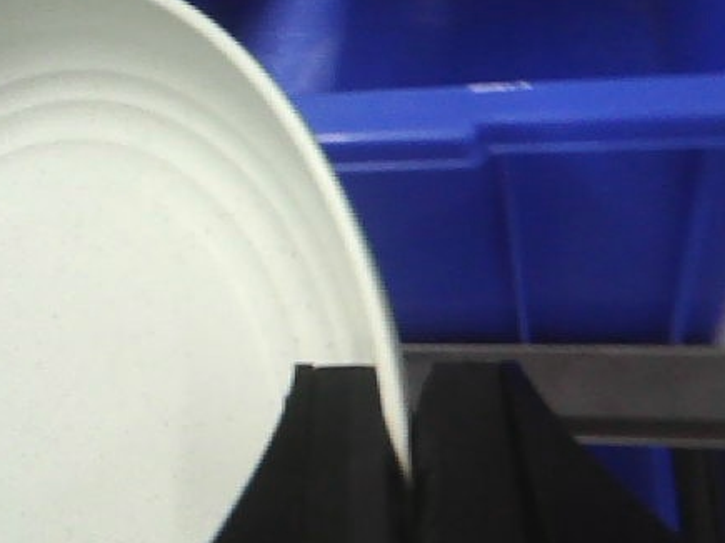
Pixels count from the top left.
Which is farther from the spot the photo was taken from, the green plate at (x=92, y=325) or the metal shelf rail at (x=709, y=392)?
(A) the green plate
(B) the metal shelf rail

(B)

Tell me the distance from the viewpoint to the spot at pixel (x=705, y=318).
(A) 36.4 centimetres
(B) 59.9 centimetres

(A)

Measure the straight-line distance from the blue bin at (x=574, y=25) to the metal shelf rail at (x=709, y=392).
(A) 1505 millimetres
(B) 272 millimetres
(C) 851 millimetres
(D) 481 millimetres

(B)

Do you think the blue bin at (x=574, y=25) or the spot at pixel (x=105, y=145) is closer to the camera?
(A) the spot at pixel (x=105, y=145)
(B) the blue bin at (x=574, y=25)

(A)

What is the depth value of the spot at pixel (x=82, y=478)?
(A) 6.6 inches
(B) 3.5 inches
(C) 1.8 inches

(A)

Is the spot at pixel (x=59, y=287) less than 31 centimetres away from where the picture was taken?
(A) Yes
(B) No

(A)

